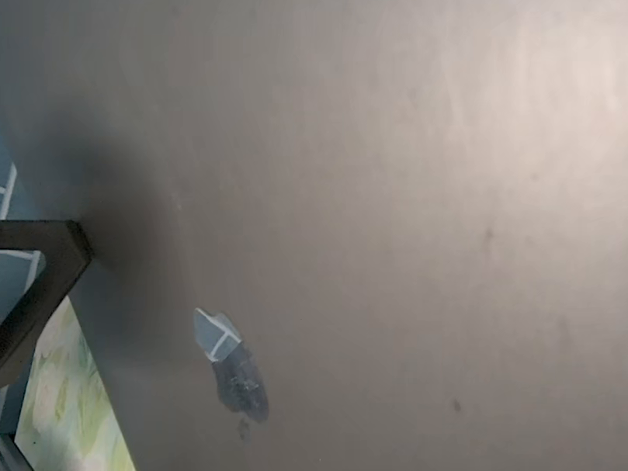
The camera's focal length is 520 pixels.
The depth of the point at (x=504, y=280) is 67 mm.
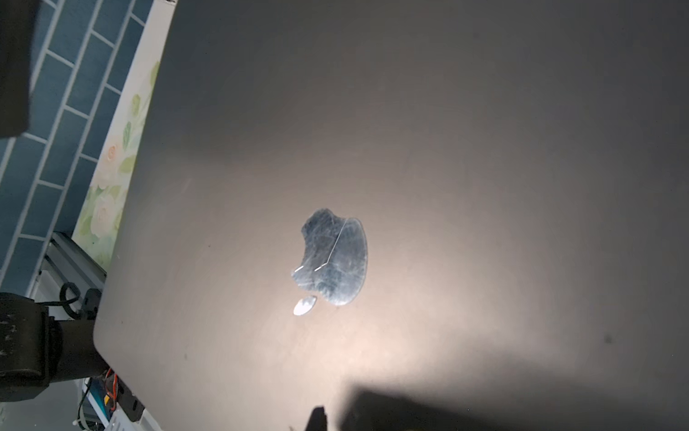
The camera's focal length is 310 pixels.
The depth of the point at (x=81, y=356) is 310 mm.
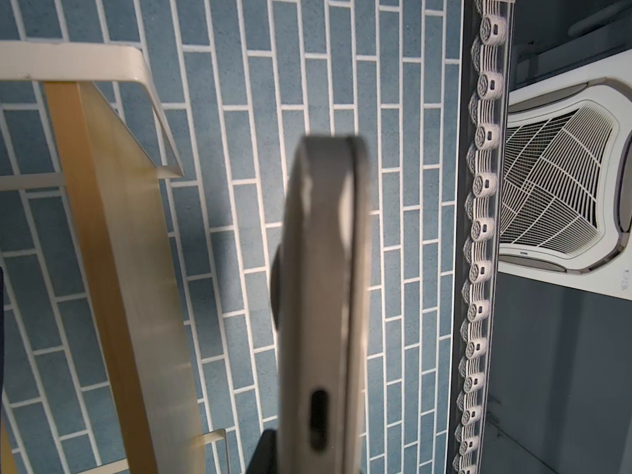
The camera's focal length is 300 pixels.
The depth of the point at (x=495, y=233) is 591 mm.
